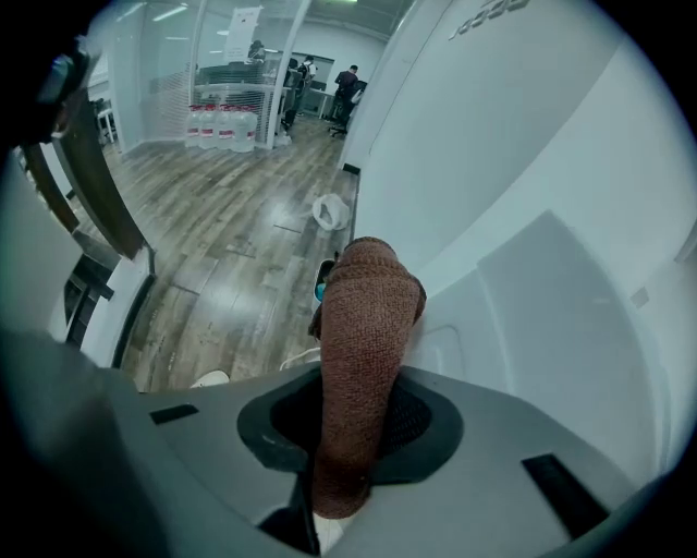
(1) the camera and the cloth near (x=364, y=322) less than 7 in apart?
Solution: Yes
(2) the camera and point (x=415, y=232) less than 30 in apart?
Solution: Yes
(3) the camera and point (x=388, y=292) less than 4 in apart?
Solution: Yes
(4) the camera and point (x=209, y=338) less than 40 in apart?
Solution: Yes
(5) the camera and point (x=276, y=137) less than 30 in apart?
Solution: No
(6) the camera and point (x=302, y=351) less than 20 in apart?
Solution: No
